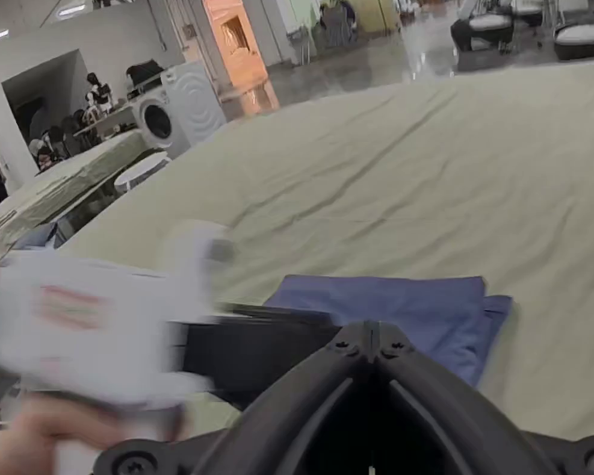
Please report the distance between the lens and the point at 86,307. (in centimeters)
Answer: 14.7
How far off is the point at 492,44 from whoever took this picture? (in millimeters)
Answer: 2889
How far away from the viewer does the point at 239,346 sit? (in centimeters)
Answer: 16.0
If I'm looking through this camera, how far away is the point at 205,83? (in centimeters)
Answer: 298.0
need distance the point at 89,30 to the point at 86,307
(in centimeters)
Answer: 826.6
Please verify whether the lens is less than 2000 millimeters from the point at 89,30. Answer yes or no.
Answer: No
